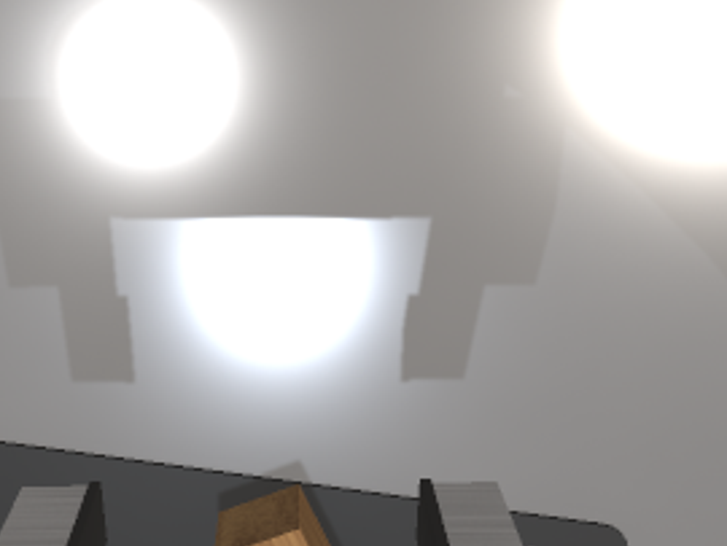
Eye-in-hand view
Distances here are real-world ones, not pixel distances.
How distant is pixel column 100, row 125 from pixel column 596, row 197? The estimated distance from pixel column 100, row 125 to pixel column 596, row 197 is 11.5 centimetres.
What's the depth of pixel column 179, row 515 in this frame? The depth of pixel column 179, row 515 is 20.9 centimetres.
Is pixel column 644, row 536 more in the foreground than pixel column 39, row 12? no
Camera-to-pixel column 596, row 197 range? Pixel column 596, row 197 sits 18.5 centimetres from the camera.
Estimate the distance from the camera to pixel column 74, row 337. Along the camera's viewing axis, pixel column 74, row 337 is 18.7 centimetres out.
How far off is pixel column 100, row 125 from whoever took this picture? Measured from the camera, pixel column 100, row 125 is 16.7 centimetres away.
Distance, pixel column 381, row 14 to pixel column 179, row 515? The distance separating pixel column 381, row 14 and pixel column 179, row 515 is roughly 14.0 centimetres.
